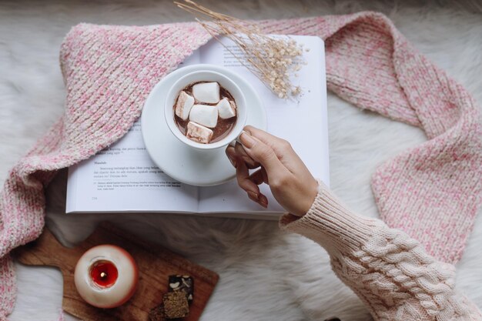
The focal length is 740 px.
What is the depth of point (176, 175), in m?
0.848
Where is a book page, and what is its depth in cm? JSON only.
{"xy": [279, 121], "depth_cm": 88.3}
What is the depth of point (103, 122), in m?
0.875
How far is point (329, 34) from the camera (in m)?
0.976
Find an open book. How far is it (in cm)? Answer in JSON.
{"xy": [165, 193], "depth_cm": 87.4}
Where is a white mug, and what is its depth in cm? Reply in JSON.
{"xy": [222, 83], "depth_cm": 81.7}
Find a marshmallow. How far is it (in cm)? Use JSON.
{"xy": [184, 105], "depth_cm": 80.9}
